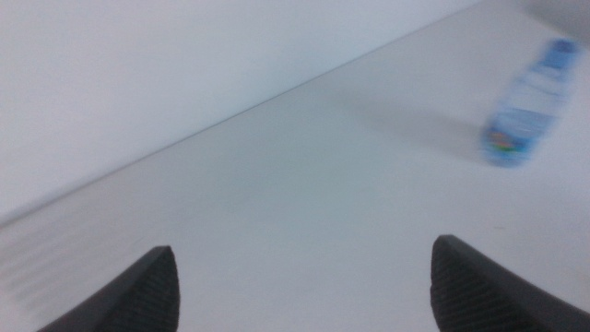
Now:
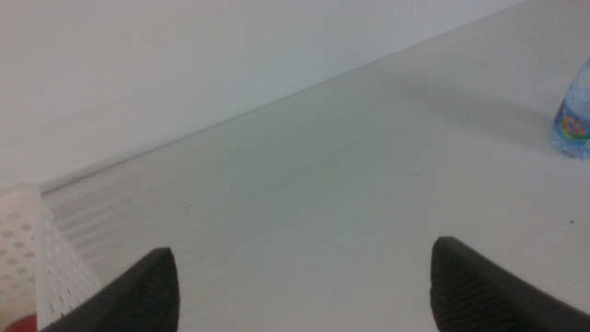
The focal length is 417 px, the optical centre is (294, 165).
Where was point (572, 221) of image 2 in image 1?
[500, 227]
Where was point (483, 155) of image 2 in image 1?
[422, 166]
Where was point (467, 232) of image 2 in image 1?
[411, 242]
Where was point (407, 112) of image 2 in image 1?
[351, 124]
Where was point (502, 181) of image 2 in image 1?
[439, 191]
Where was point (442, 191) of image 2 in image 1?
[387, 203]
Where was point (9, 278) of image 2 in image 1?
out of view
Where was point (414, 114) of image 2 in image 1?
[358, 126]
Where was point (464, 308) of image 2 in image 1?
on the gripper
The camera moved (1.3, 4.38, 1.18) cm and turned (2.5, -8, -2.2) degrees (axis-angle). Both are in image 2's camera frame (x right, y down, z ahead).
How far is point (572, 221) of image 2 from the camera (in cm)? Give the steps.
Match in image 1: (500, 227)
Lens distortion: small
Corrected for the turn = (500, 227) rotated by (-2.5, 8, 2.2) degrees = (577, 262)
Parallax in y = 262 - 221 = 41 px
Pixels from centre = 262 - 165 = 97 px
Depth = (focal length × move down - pixels from centre × move ahead) / parallax = (417 × 4.38 - 97 × 1.18) / 41 = (1826.46 - 114.46) / 41 = 1712 / 41 = 41.8 cm
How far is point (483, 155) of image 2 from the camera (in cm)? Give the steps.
Match in image 1: (422, 166)
Lens distortion: small
Corrected for the turn = (422, 166) rotated by (-2.5, 8, 2.2) degrees = (489, 191)
Parallax in y = 191 - 155 = 36 px
Pixels from centre = 191 - 165 = 26 px
Depth = (focal length × move down - pixels from centre × move ahead) / parallax = (417 × 4.38 - 26 × 1.18) / 36 = (1826.46 - 30.68) / 36 = 1795.78 / 36 = 49.9 cm
